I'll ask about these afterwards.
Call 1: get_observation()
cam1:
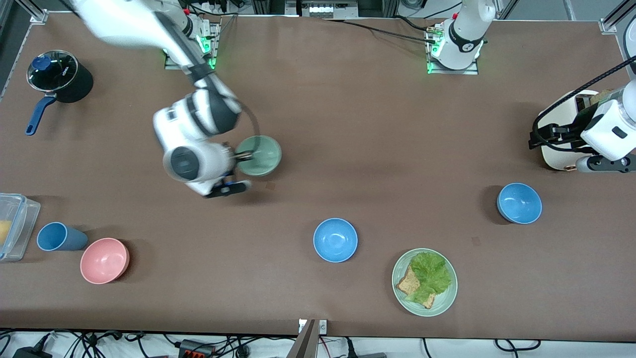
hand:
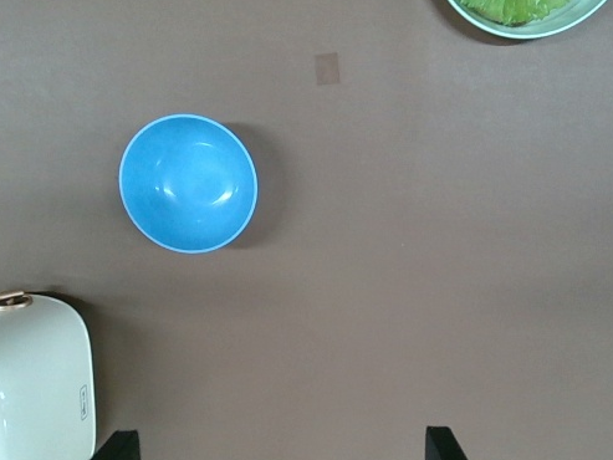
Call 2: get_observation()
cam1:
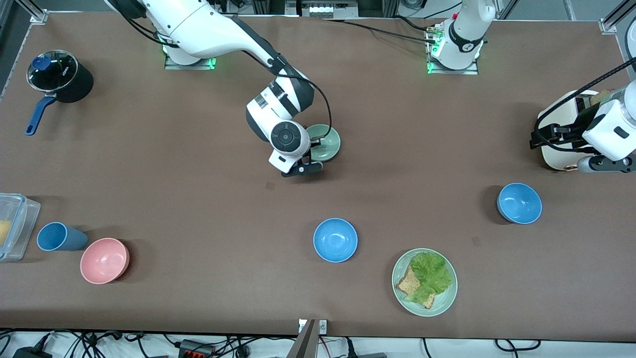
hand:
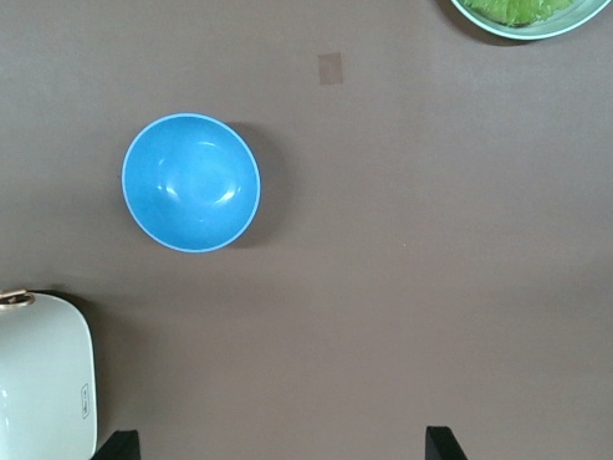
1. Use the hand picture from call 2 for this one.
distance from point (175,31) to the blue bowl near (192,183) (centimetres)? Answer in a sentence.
A string stretched from point (175,31) to the blue bowl near (192,183) would measure 15.5 cm.
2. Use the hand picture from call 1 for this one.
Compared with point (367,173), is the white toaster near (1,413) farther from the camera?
no
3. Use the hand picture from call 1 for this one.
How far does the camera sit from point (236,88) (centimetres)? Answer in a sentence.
From the lens, point (236,88) is about 51.3 cm away.
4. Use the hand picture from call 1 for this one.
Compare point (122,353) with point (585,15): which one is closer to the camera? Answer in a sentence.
Looking at point (122,353) and point (585,15), the camera sits closer to point (585,15).
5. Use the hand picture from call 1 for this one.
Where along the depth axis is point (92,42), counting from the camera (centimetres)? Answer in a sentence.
Along the camera's viewing axis, point (92,42) is 51.0 cm out.
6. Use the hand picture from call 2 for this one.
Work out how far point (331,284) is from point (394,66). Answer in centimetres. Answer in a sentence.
Between point (331,284) and point (394,66), the distance is 24.2 cm.
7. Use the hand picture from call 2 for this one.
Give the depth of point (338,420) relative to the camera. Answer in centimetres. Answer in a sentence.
Relative to the camera, point (338,420) sits at a depth of 58.0 cm.
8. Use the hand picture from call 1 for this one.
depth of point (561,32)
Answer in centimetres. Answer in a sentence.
The depth at point (561,32) is 48.9 cm.
